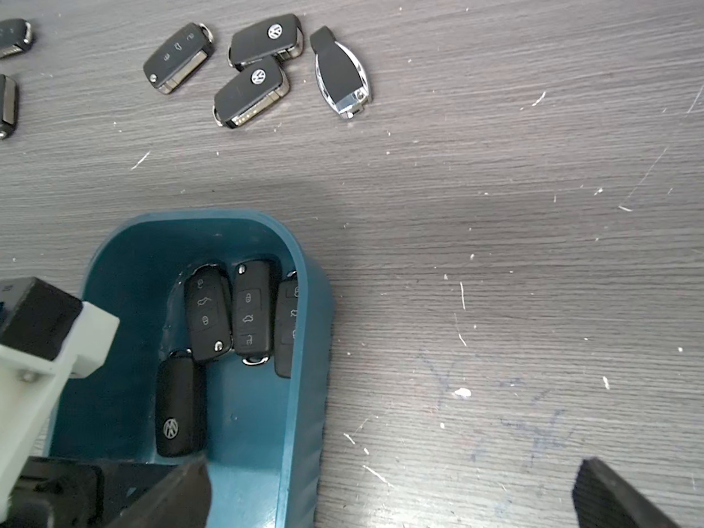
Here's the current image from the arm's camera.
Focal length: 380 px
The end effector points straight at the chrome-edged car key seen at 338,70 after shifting 2 inches to the left and 3 inches up.
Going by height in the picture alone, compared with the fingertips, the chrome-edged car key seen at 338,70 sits higher.
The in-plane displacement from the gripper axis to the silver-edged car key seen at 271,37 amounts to 4 inches to the left and 4 inches up.
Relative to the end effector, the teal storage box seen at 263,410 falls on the left.
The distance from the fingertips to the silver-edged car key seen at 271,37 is 13 inches.
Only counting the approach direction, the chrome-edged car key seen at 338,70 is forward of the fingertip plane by 10 inches.
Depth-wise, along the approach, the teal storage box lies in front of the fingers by 5 inches.
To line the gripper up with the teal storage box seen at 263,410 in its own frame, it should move 4 inches to the left and 5 inches down.
